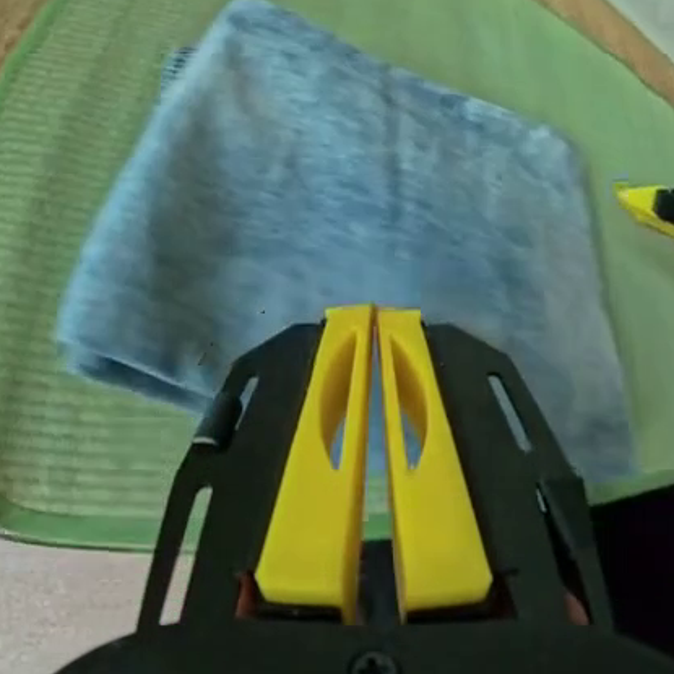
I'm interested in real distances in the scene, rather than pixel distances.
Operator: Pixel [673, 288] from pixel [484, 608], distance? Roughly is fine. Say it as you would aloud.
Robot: twenty-four inches
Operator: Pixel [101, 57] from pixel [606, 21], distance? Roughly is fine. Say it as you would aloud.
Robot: thirty-eight inches
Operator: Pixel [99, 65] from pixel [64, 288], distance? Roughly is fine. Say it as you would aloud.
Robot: seven inches
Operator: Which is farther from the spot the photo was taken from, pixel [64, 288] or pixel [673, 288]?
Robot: pixel [673, 288]
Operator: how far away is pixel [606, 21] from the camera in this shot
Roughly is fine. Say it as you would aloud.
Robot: twenty-seven inches
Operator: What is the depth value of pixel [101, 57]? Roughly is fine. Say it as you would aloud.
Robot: ten inches
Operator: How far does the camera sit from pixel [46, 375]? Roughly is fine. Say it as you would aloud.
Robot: eight inches
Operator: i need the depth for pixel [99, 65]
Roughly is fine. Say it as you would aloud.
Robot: ten inches
